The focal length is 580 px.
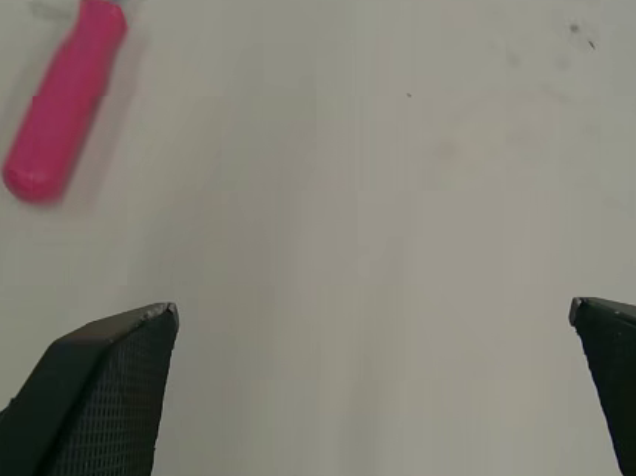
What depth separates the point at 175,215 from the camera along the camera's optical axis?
0.743 feet

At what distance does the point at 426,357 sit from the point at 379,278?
36mm

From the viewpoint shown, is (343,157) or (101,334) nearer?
(101,334)

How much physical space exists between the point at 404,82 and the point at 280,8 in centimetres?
6.5

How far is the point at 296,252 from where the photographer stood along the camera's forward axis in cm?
23.1

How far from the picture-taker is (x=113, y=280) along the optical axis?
0.703ft

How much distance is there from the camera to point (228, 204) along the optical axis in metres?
0.23

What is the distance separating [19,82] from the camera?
0.764 feet

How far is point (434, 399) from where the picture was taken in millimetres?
221

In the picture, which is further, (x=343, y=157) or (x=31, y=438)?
(x=343, y=157)

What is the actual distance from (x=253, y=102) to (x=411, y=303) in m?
0.11

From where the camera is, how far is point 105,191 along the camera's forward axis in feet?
0.74

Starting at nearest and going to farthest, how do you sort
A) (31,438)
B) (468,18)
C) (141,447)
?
(31,438) < (141,447) < (468,18)

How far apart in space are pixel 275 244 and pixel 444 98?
0.11m

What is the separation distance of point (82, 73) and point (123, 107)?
0.82 inches

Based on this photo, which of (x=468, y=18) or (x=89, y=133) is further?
(x=468, y=18)

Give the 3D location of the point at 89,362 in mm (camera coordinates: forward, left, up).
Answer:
(70, 28, -15)

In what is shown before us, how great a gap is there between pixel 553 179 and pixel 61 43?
8.70 inches

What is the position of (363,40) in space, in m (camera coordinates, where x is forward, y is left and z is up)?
(0.269, -0.020, 0.090)

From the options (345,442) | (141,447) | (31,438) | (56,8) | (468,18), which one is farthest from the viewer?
(468,18)

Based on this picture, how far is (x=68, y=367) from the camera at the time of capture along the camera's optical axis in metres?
0.07

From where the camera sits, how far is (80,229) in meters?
0.22

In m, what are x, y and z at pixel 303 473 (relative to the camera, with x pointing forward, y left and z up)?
(0.204, 0.005, -0.085)
